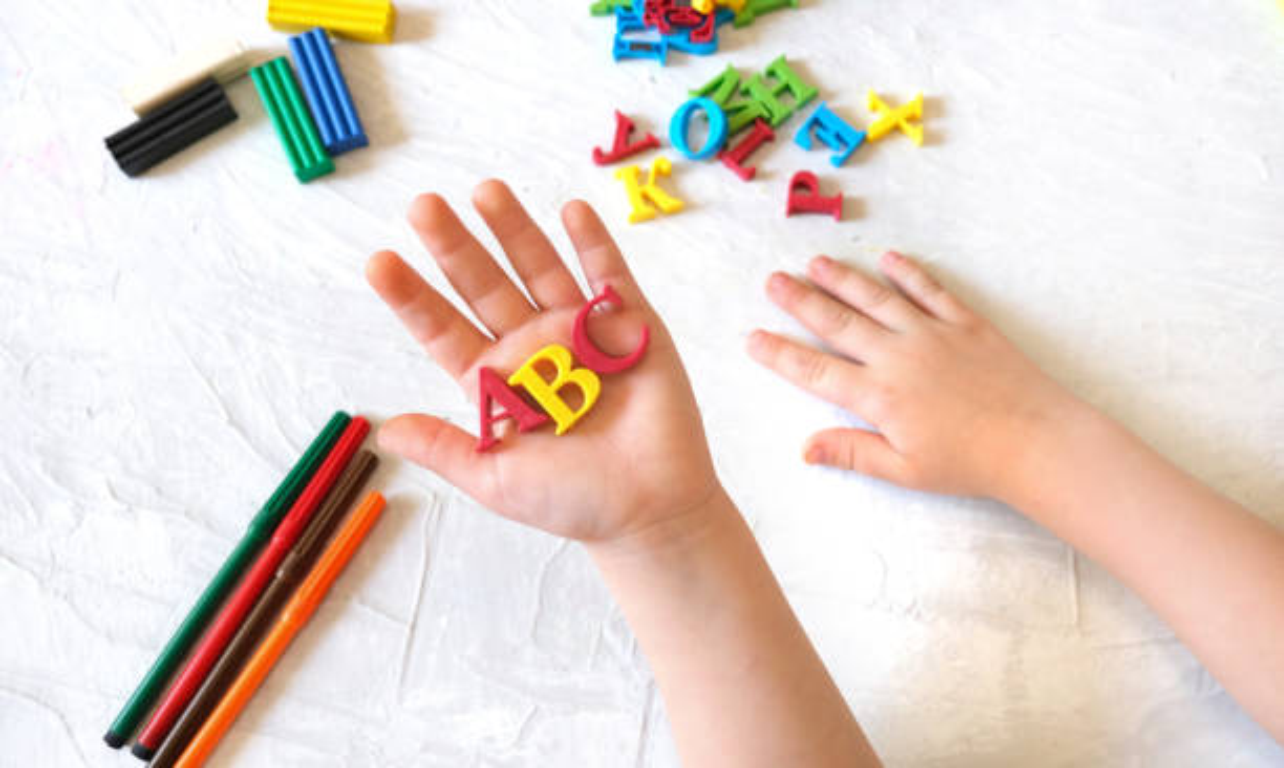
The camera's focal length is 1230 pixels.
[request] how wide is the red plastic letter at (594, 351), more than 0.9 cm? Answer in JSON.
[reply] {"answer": true}
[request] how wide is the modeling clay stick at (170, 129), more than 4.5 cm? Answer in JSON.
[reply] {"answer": false}
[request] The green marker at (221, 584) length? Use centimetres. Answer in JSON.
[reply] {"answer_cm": 14.0}
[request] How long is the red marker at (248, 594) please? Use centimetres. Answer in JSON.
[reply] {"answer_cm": 13.8}
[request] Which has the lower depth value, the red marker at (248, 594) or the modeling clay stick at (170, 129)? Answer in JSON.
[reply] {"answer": "red marker"}
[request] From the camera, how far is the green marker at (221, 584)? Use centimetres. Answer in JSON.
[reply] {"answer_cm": 42.5}
